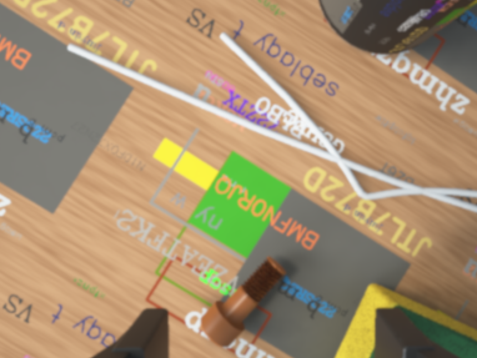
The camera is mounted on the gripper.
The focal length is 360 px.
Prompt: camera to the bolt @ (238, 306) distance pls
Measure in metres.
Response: Roughly 0.164 metres from the viewpoint.

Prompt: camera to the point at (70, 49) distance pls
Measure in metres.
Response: Roughly 0.175 metres from the viewpoint.

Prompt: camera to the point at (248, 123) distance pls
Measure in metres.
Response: Roughly 0.174 metres from the viewpoint.

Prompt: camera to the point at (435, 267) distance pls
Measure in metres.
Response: Roughly 0.177 metres from the viewpoint.

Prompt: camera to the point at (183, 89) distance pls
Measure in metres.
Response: Roughly 0.177 metres from the viewpoint.

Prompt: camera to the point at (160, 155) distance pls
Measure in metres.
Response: Roughly 0.178 metres from the viewpoint.

